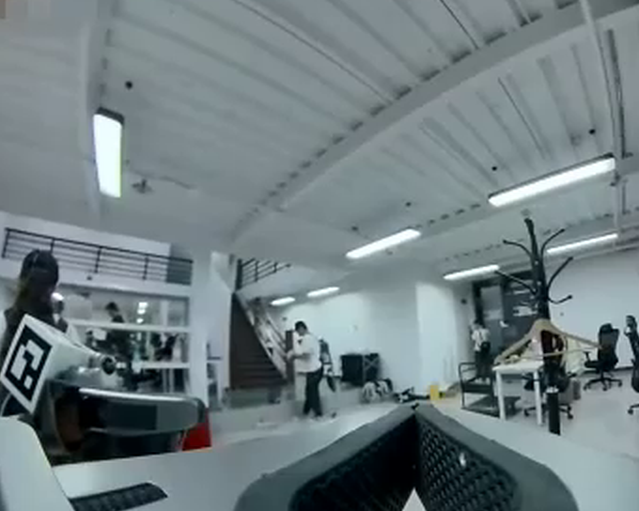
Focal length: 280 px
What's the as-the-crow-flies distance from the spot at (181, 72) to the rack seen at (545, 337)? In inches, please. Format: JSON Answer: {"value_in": 103.1}
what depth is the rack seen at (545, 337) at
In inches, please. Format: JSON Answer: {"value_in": 34.4}
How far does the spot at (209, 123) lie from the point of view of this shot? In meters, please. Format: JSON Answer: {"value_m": 2.287}
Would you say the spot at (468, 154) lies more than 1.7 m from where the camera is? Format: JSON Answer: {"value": true}
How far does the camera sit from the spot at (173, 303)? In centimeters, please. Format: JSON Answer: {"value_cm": 418.7}
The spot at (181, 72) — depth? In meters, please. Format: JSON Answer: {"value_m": 1.787}
